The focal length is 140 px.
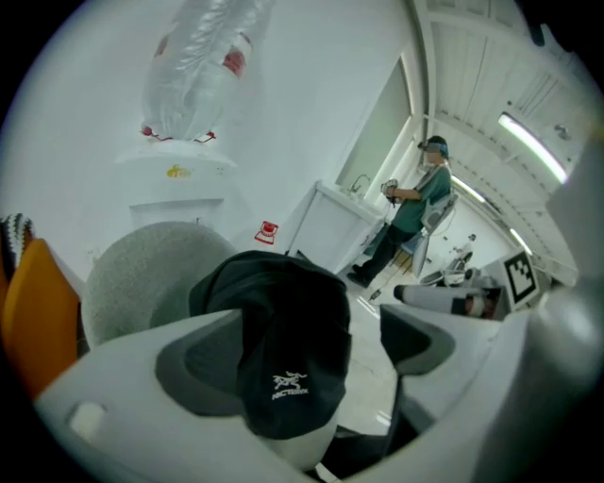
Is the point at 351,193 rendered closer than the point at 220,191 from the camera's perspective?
No

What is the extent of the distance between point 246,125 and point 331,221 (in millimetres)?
795

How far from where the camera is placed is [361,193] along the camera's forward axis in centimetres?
161.3

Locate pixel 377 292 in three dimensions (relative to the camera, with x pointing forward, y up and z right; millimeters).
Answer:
(1566, -635, 866)

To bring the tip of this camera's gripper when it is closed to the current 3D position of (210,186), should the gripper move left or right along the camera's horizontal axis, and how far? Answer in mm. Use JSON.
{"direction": "left", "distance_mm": 253}

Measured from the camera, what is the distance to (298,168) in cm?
83.4

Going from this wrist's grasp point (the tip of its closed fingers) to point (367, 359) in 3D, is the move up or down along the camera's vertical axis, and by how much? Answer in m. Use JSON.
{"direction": "down", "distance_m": 0.874}

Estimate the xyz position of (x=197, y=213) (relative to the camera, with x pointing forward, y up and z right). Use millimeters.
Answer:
(341, 76, -303)

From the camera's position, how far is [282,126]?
0.587 meters

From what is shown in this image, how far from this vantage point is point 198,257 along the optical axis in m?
0.227

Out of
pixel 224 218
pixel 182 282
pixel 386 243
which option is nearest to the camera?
pixel 182 282

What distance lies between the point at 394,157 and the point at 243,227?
9.412 ft

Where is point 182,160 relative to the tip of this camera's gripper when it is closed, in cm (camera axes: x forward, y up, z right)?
(12.2, 23.0, -28.0)

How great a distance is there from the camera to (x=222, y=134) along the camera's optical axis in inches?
17.44

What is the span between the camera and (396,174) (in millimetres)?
2927

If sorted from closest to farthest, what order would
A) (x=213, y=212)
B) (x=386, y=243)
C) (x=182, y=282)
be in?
(x=182, y=282), (x=213, y=212), (x=386, y=243)

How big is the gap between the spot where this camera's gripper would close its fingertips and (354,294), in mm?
1477

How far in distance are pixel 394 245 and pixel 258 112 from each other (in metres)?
1.407

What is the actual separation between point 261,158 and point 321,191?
0.530m

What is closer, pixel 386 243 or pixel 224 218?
pixel 224 218

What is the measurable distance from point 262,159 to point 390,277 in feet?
7.721

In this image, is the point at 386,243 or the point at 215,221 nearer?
the point at 215,221

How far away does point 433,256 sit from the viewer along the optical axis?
397.3 centimetres

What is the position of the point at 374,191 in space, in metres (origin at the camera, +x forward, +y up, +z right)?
(2.521, 0.963, 1.327)

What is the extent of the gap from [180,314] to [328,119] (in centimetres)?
109.0

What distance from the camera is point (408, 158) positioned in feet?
9.054

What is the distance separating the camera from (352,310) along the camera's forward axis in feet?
3.985
